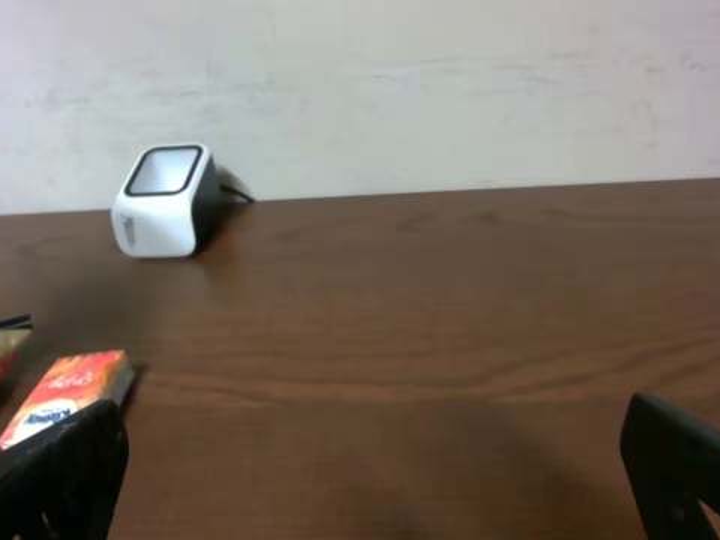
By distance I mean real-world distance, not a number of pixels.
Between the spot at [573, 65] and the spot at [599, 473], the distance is 42.6 cm.
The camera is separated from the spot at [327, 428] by 29.9 cm.
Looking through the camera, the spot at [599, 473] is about 25.6 cm away.
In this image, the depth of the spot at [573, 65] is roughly 51.0 cm.
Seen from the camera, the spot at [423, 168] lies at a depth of 58.0 cm.
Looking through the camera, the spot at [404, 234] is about 50.5 cm away.
